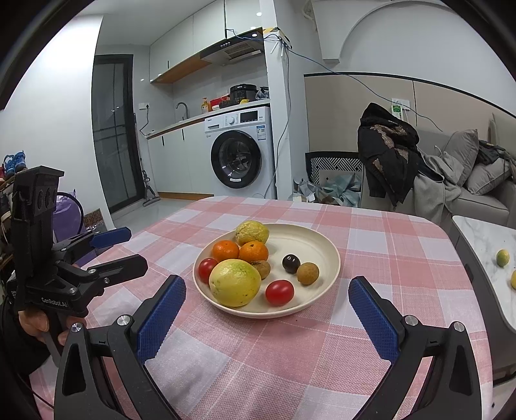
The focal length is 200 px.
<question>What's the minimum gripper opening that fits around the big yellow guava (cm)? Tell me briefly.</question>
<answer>About 5.2 centimeters, judging by the image.</answer>
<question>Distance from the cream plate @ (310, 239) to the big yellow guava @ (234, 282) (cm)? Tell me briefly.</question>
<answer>Roughly 15.4 centimeters in a straight line.</answer>
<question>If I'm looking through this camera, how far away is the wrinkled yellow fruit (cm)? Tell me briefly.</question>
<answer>About 29.1 centimeters.</answer>
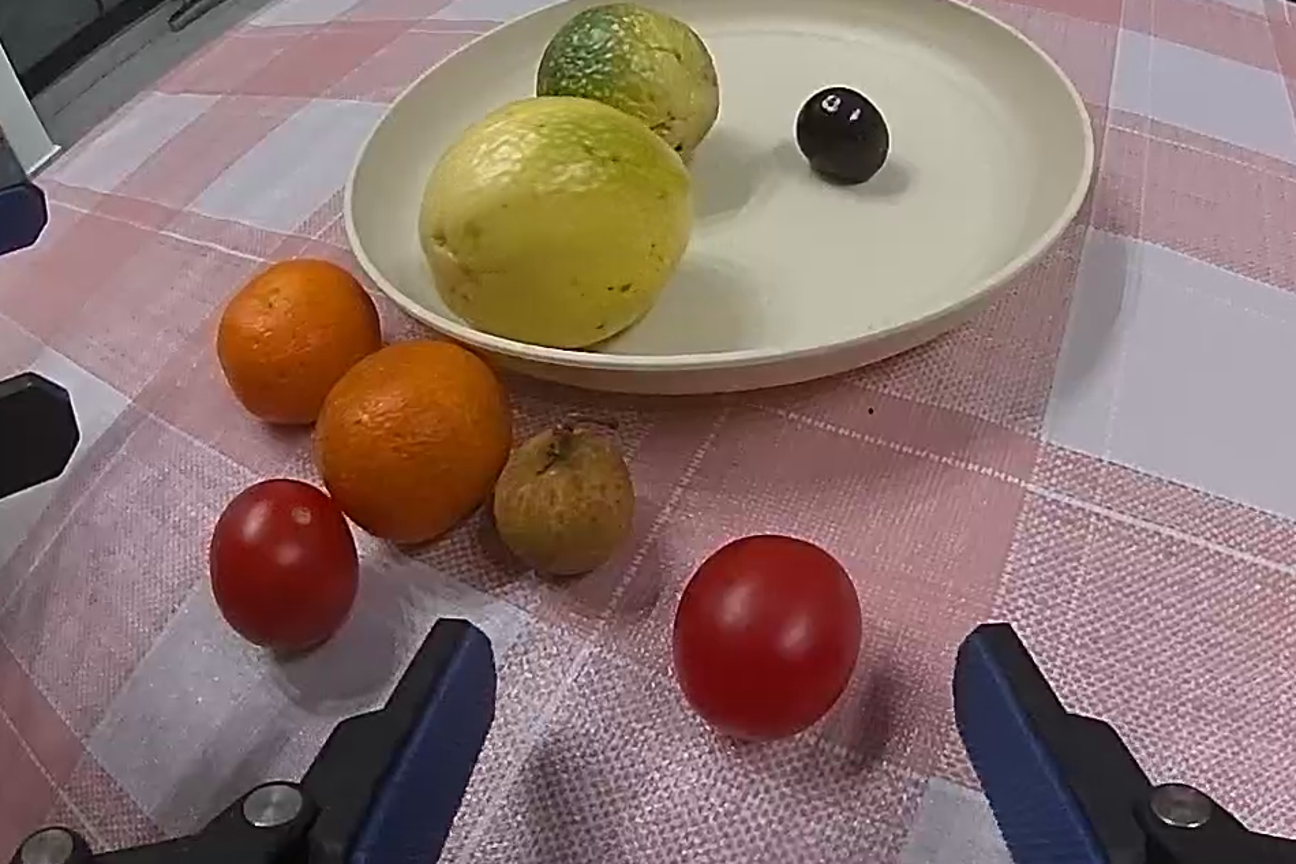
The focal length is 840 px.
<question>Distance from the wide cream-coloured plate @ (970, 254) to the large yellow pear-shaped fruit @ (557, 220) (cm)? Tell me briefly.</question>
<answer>Roughly 9.6 centimeters in a straight line.</answer>
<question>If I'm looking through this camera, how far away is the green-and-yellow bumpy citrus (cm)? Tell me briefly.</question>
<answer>About 20.0 centimeters.</answer>
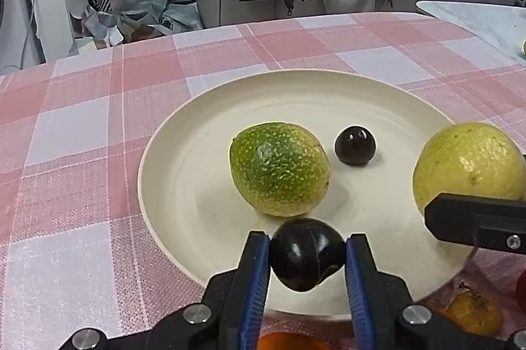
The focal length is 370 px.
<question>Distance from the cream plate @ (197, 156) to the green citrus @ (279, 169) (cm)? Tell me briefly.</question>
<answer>Roughly 8.1 centimeters in a straight line.</answer>
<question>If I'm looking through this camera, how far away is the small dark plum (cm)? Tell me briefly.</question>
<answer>About 23.0 centimeters.</answer>
